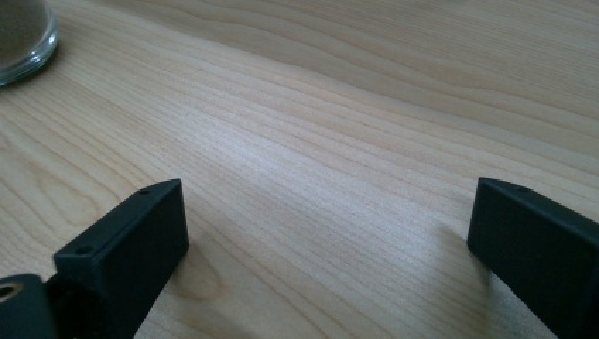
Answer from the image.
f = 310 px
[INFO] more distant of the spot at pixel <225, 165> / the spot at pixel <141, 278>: the spot at pixel <225, 165>
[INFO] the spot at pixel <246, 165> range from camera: 141 millimeters
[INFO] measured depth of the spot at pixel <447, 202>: 132 millimeters
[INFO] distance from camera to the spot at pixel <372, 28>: 206 millimeters
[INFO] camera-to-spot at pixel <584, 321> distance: 63 millimeters
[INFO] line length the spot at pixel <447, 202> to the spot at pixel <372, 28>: 132 millimeters
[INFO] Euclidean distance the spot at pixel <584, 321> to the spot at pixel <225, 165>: 125 millimeters
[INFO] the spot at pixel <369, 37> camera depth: 200 millimeters
